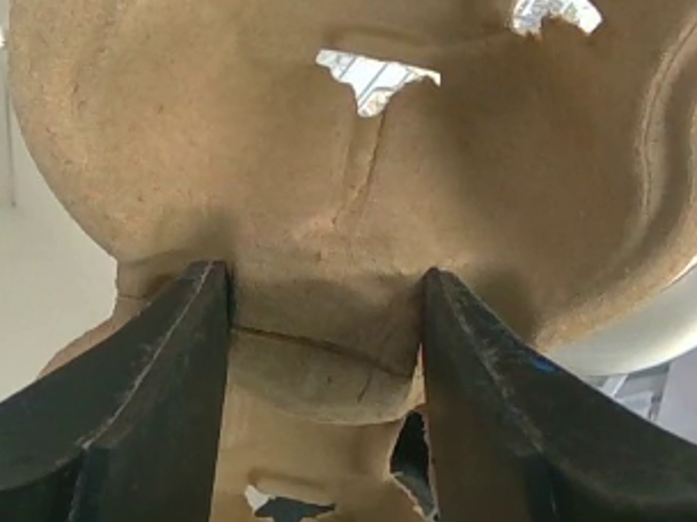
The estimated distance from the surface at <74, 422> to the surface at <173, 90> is 0.072 m.
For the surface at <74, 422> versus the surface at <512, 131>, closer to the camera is the surface at <74, 422>.
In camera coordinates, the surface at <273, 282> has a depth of 0.143 m.
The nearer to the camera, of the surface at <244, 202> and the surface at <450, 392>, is the surface at <450, 392>.
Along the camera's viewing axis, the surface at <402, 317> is 0.146 m out.
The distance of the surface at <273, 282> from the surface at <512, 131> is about 0.049 m.
